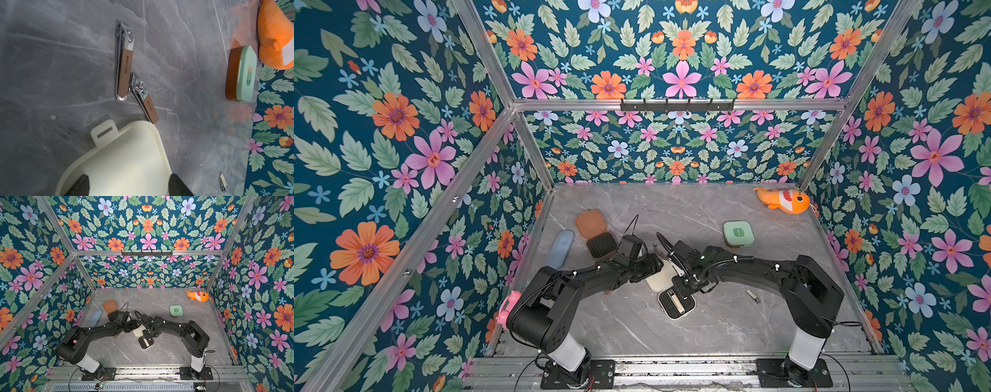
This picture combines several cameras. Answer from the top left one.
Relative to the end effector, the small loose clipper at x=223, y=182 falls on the right.
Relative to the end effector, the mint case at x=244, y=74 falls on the right.
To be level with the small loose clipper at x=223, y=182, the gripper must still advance 14 centimetres.
